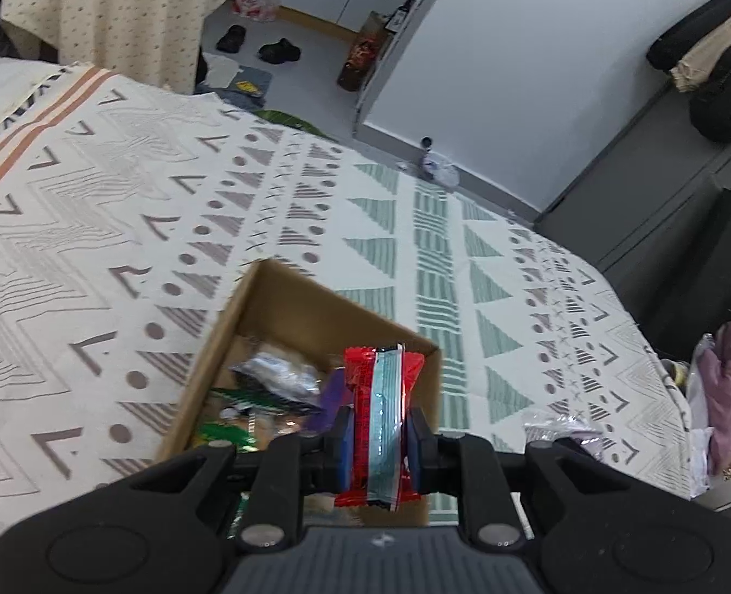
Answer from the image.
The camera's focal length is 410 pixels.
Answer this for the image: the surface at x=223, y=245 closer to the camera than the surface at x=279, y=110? Yes.
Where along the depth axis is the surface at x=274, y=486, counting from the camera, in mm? 74mm.
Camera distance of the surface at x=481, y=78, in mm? 1289mm.
